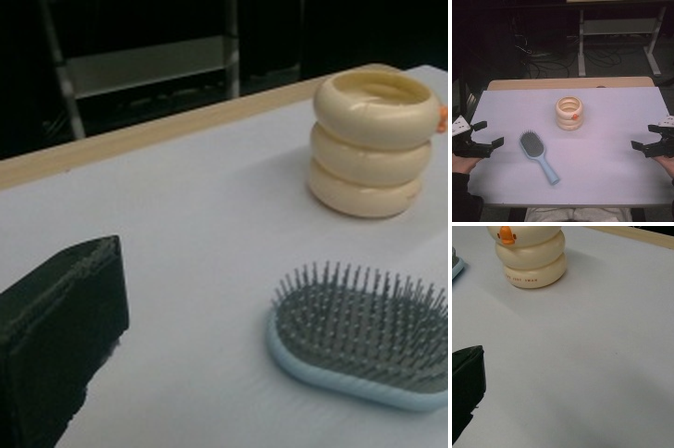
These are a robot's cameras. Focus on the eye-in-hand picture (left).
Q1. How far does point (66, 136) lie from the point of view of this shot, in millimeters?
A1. 1758mm.

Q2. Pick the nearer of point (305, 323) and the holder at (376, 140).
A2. Point (305, 323).

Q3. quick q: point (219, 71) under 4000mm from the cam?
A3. Yes.

